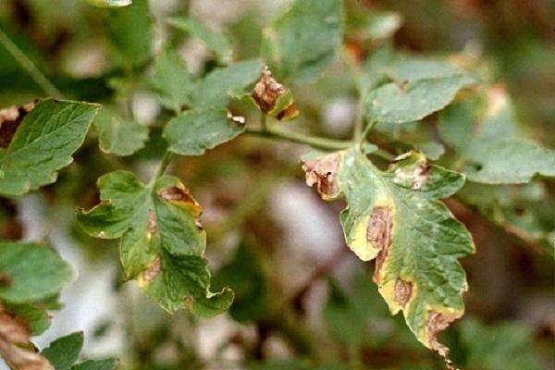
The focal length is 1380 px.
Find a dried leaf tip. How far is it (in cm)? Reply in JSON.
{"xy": [274, 97], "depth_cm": 41.7}
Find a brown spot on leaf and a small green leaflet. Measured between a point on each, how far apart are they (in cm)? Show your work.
Brown spot on leaf: at (380, 235), depth ≈ 40.9 cm
Small green leaflet: at (401, 233), depth ≈ 41.2 cm
Offset across the image ≈ 0.7 cm
Depth offset = 41.2 - 40.9 = 0.3 cm
Total distance = sqrt(offset across the image^2 + depth offset^2) = sqrt(0.7^2 + 0.3^2) = 0.8 cm
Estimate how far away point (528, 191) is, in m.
0.506
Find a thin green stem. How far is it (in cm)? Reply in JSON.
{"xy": [301, 139], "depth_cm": 45.5}
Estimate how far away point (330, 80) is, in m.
0.594
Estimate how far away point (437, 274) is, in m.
0.407
